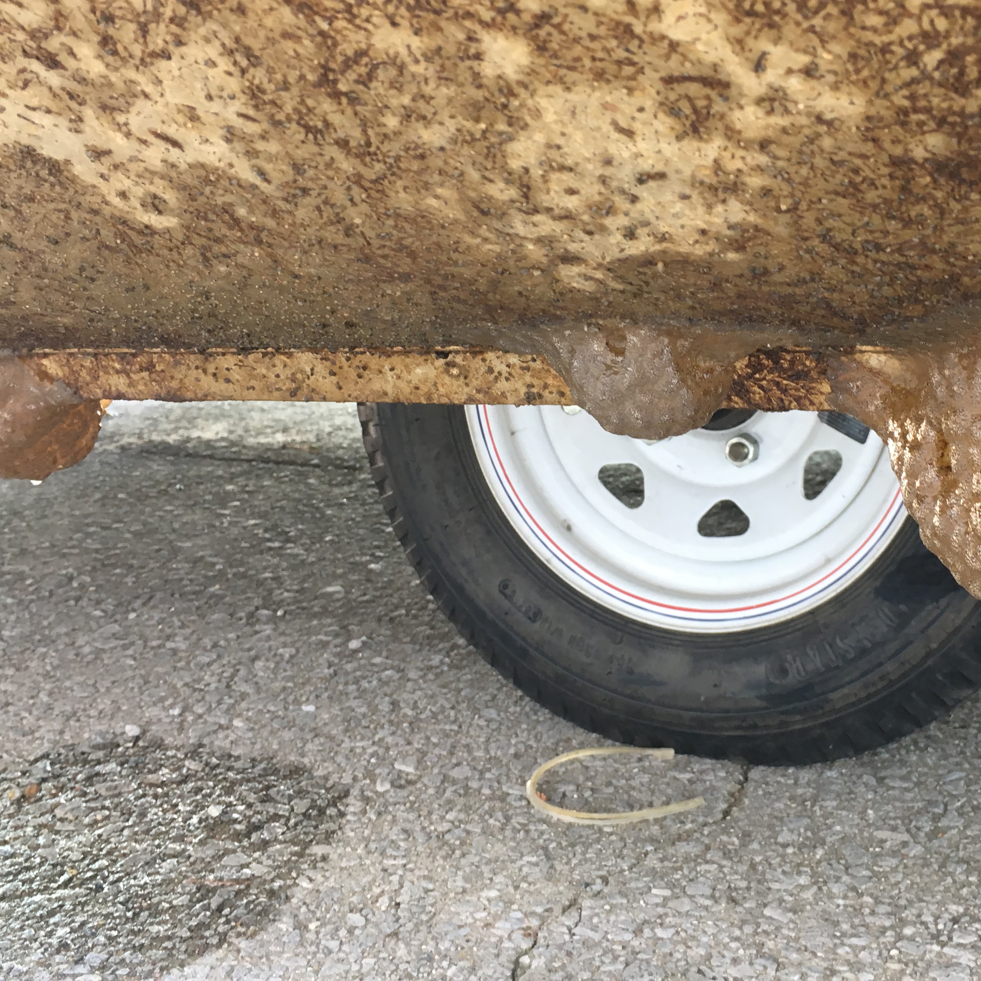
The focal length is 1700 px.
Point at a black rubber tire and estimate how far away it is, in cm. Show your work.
Location: (669, 671)
Opposite edges: (393, 528), (955, 705)
Apparent size = √((955 - 393)² + (705 - 528)²) = 589 px
Physical size ≈ 50.1 cm
Distance = focal length · physical size / apparent size = 1700 · 50.1 / 589 = 144.6 cm
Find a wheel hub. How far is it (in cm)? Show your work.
Location: (693, 511)
Opposite edges: (490, 486), (896, 530)
Apparent size = √((896 - 490)² + (530 - 486)²) = 408 px
Physical size ≈ 36.3 cm
Distance = focal length · physical size / apparent size = 1700 · 36.3 / 408 = 151.2 cm
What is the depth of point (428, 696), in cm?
158.7
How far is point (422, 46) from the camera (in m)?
0.88
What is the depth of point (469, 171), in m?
0.95
